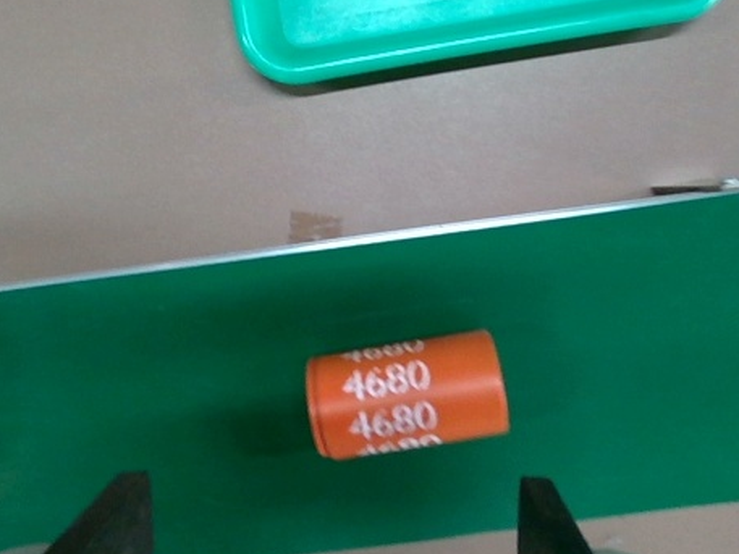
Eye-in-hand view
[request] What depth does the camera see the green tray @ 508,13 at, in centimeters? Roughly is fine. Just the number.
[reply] 33
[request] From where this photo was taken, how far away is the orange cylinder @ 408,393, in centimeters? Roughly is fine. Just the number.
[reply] 24
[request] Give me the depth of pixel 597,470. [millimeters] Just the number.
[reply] 297
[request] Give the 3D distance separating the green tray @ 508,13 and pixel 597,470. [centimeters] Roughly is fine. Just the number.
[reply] 24
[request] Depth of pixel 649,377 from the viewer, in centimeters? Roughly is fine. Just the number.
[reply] 29
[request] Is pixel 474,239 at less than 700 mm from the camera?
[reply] yes
